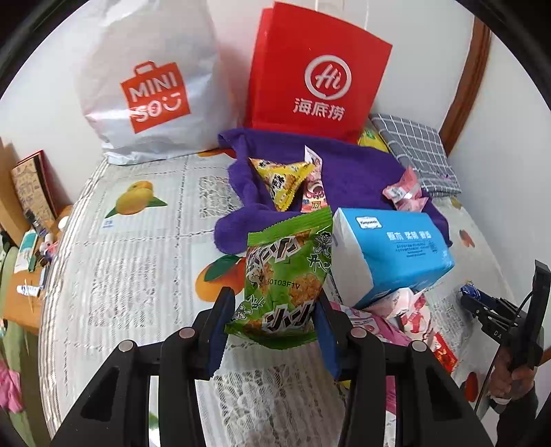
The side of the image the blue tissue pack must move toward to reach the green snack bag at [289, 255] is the left.
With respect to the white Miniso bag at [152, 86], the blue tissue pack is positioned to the right in the frame.
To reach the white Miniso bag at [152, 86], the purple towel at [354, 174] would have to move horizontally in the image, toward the left.
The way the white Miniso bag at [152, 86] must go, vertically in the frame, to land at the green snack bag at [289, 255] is down.
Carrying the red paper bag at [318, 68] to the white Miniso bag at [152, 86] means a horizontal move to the left in the frame.
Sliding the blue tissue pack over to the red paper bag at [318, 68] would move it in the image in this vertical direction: up.
